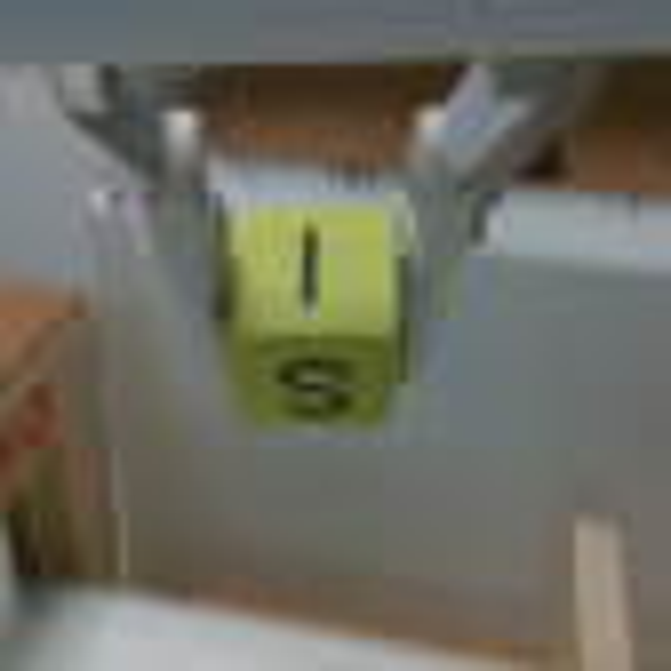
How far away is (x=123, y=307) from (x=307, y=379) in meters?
0.190

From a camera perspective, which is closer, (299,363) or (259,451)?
(299,363)

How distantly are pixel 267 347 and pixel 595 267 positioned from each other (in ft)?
0.599

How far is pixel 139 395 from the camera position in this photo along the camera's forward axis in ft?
1.285

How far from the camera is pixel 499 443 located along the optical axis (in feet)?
1.200

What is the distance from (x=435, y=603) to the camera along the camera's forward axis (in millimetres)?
417

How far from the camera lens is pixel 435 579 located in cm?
41.0

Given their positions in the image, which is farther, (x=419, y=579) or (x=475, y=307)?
(x=419, y=579)

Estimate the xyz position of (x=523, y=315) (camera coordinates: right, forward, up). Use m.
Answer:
(0.072, 0.337, 0.008)

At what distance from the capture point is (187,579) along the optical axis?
44.8 centimetres

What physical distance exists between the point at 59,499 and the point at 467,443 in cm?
17.7

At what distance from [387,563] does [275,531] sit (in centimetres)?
5.7

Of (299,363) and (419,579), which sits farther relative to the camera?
(419,579)

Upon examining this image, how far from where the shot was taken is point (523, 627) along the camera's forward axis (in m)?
0.411

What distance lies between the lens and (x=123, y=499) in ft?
1.419

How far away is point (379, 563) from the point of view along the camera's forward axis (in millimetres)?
413

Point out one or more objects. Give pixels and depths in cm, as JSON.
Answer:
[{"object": "yellow block", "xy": [315, 355], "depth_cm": 18.9}]

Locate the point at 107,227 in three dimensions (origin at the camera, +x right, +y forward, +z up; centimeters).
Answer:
(-9.7, 34.8, 4.5)
